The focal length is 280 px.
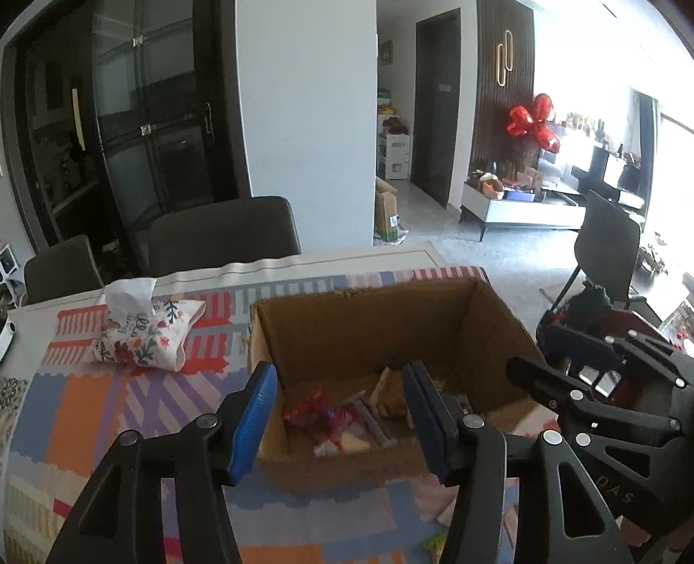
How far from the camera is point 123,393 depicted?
304mm

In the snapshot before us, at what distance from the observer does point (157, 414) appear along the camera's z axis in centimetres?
28.8

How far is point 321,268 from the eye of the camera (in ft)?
1.825

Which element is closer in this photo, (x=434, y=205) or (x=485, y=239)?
(x=485, y=239)

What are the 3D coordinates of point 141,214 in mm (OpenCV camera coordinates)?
(-1105, -381, 1213)

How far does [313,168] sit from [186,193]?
0.667 meters

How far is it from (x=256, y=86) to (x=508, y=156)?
2.210 metres

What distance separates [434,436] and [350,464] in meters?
0.115

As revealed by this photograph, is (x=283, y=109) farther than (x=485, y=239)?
No

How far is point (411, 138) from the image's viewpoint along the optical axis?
122.56 inches

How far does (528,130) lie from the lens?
1.806 m

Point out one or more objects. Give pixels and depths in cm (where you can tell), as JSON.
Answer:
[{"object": "patchwork-clothed table", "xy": [90, 420]}, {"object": "floral tissue pouch", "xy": [150, 335], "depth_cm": 32.9}]

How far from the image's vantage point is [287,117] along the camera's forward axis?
1050 mm

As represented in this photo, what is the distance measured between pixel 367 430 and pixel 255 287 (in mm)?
323

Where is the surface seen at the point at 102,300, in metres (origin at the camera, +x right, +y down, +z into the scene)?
(-0.551, 0.034, 0.462)

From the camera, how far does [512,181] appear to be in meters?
2.016

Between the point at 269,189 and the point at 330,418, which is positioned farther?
the point at 269,189

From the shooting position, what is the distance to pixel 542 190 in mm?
2136
